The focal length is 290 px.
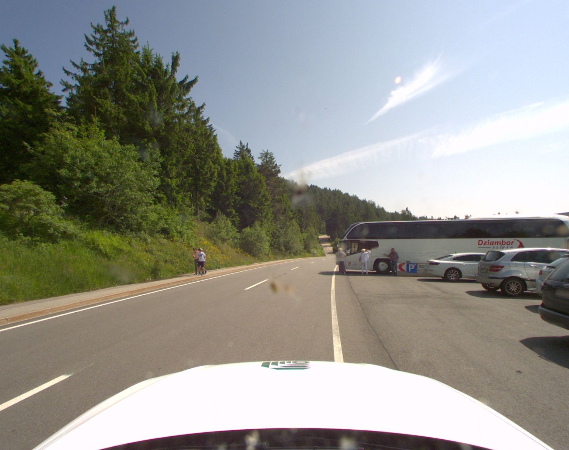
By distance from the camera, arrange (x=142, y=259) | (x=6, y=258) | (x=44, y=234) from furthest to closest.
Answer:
(x=142, y=259), (x=44, y=234), (x=6, y=258)

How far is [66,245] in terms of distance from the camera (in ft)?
42.4

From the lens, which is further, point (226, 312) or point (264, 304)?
point (264, 304)

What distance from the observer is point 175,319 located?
6.45 metres

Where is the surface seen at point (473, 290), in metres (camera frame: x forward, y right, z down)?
(10.78, 6.95, 2.41)

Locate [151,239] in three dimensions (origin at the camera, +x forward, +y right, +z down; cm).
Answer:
(2025, -925, 102)

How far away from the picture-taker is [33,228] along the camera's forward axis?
12642mm

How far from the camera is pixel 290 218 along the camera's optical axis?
69501 mm

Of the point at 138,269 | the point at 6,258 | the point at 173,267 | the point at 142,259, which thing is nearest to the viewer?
the point at 6,258

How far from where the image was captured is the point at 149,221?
64.4ft

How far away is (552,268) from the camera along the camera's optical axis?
515cm

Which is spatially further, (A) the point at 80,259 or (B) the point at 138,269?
(B) the point at 138,269

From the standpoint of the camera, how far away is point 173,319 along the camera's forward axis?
21.2 feet

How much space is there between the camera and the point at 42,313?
717 centimetres

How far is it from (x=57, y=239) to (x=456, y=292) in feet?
53.3

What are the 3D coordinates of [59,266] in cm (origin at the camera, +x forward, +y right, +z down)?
(1144, -888, 162)

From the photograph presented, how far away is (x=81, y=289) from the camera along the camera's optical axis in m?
11.1

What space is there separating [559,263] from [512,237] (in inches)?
572

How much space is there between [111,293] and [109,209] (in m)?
10.2

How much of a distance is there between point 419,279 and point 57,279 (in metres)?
16.1

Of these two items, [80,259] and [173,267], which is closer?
[80,259]

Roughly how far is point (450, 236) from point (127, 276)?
18153mm

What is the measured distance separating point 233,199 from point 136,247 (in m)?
27.1
